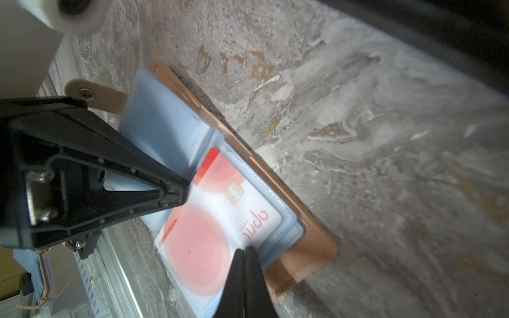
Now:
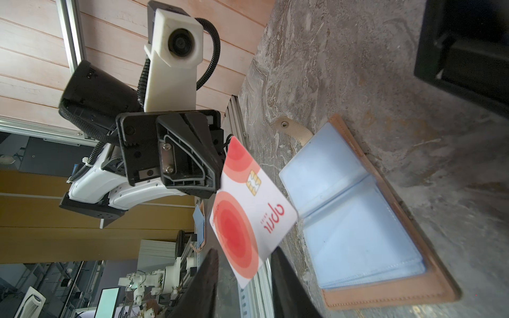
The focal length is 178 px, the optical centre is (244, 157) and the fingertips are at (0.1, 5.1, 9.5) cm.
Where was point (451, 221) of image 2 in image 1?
[299, 183]
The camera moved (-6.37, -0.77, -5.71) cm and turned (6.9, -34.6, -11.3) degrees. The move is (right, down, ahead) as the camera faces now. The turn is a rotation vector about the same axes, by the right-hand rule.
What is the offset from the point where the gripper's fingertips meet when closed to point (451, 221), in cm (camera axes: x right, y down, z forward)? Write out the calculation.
Same point in image 1: (299, 183)
Lens distortion: small
With the camera's turn undone = (299, 183) rotated by (-6.9, 34.6, 11.3) degrees = (460, 258)
Shift in y = 258 - 221 = 37 px
Pixels from centre = 258 - 157 = 101 px
Depth = (focal length × move down - pixels from centre × move ahead) / shift = (178 × (-0.77) - 101 × (-5.71)) / 37 = (-137.06 - (-576.71)) / 37 = 439.65 / 37 = 11.9 cm
Right of the camera ≈ 13.9 cm
Down from the camera ≈ 4.0 cm
From the fingertips = (right, down, depth) - fingertips = (13.9, 4.0, 11.9) - (0.1, 5.1, 9.5) = (13.8, -1.1, 2.4) cm
Would the fingertips close on that exact spot? no
